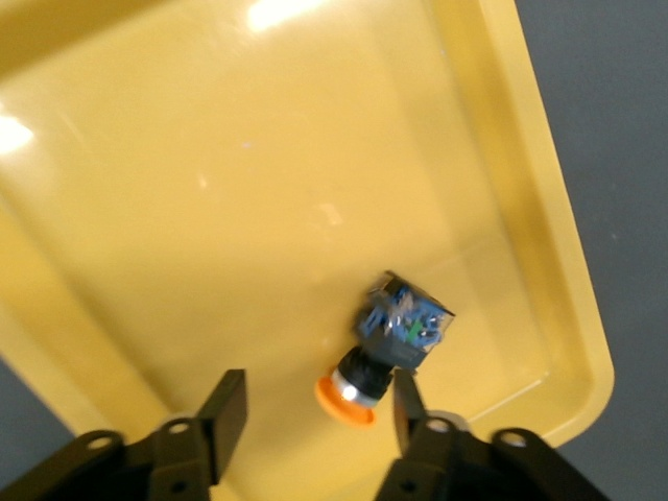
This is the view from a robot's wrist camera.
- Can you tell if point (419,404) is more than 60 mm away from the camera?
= yep
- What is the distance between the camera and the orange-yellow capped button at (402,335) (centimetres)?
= 20
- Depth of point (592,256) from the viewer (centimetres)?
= 25
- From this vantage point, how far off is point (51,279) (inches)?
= 7
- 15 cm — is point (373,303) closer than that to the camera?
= nope
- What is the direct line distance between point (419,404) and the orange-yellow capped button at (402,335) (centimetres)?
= 7
